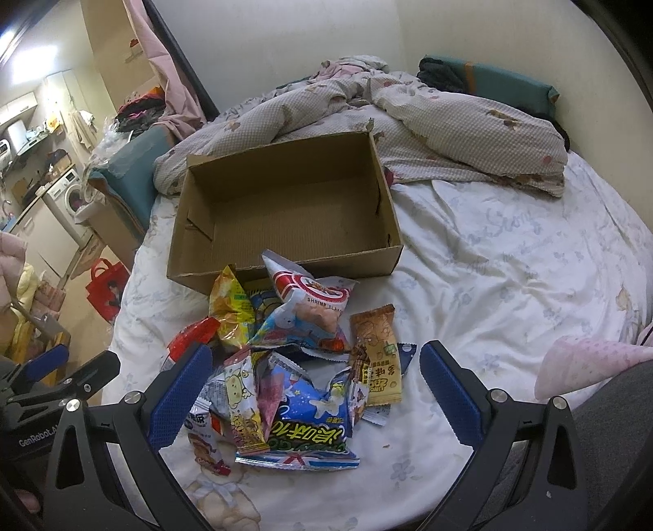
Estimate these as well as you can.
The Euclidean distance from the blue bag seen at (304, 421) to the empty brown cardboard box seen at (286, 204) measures 325mm.
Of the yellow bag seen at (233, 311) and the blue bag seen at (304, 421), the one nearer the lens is the blue bag.
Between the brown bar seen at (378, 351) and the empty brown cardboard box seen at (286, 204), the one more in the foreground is the brown bar.
